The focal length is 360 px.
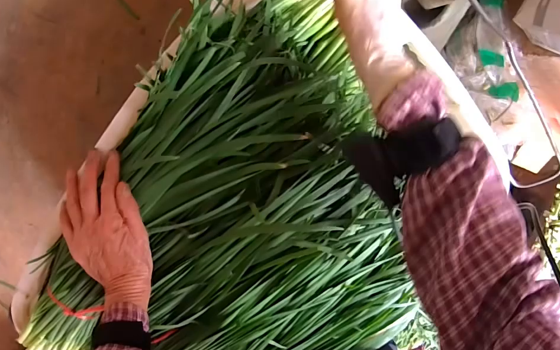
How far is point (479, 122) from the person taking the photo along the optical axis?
1.433 feet

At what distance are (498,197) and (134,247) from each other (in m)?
0.34

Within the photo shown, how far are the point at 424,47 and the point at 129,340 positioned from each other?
46.6cm

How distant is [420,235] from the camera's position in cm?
26.9

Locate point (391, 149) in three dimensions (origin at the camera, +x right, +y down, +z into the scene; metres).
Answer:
(0.092, -0.022, 0.289)

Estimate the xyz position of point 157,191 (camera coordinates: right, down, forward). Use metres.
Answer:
(-0.125, 0.016, 0.358)

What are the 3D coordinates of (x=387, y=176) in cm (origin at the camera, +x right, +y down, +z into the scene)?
(9.1, 0.0, 29.9)

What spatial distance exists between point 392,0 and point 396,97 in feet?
0.30

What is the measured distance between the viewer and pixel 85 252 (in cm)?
33.4

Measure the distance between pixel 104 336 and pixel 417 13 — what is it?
2.433 ft

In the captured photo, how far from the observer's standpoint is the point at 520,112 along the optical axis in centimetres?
73.6

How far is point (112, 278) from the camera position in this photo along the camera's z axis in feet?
1.12

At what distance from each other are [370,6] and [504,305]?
0.25 m

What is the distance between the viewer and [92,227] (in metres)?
0.33

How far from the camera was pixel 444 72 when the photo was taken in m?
0.42

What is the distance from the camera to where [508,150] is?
928 mm

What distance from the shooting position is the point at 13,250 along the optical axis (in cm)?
70.8
